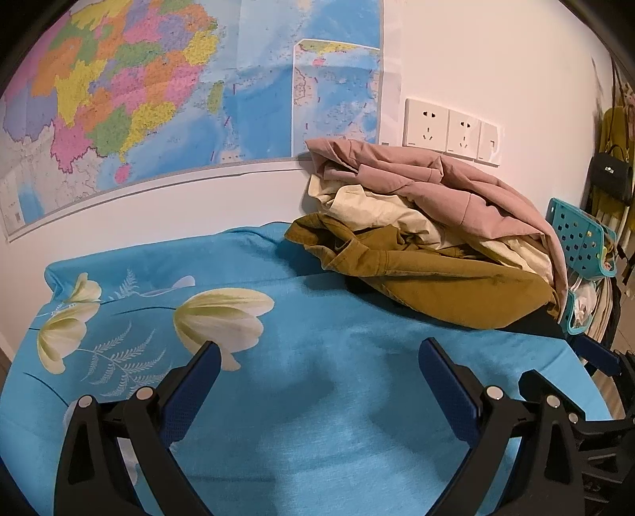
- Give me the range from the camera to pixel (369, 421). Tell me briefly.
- Maybe 184 millimeters.
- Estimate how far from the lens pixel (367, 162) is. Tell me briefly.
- I'd estimate 283 millimeters.
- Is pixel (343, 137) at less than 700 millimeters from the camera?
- Yes.
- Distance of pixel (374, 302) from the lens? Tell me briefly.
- 315 millimeters, roughly.
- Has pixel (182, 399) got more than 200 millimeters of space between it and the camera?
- No.
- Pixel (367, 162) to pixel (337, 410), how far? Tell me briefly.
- roughly 282 millimeters
